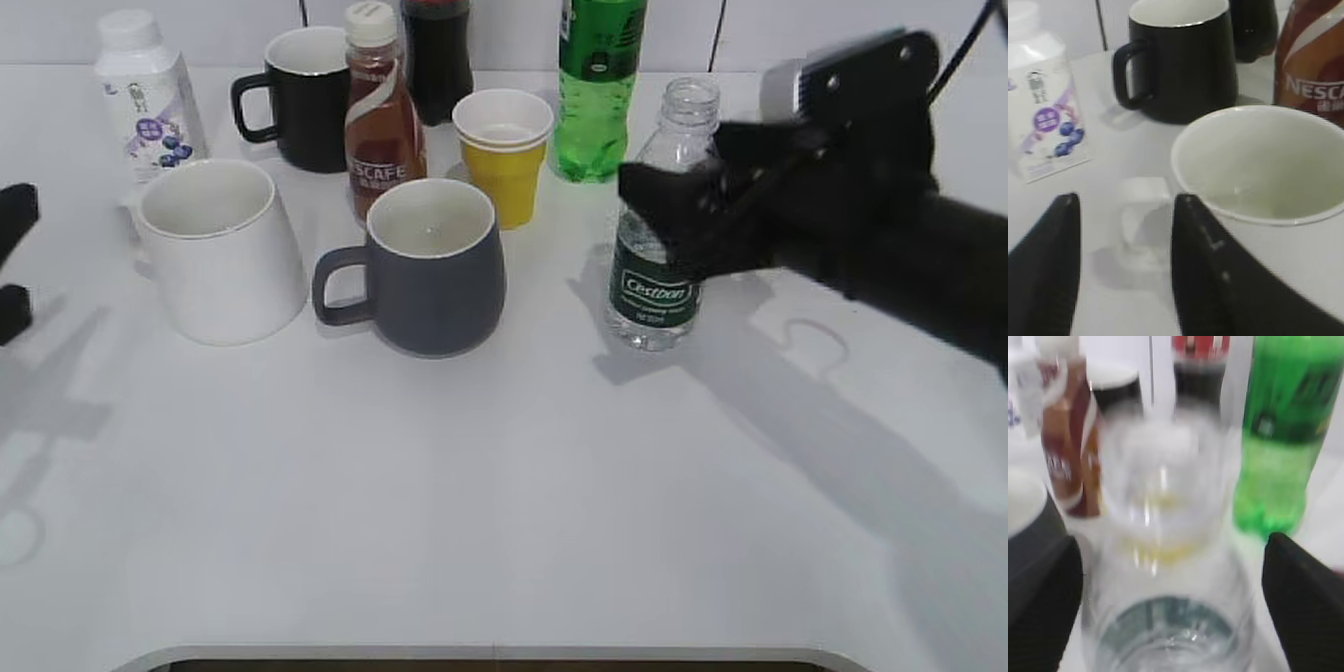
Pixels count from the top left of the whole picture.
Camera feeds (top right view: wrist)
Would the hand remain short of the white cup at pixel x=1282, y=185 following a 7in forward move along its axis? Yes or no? no
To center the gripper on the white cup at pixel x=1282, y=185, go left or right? right
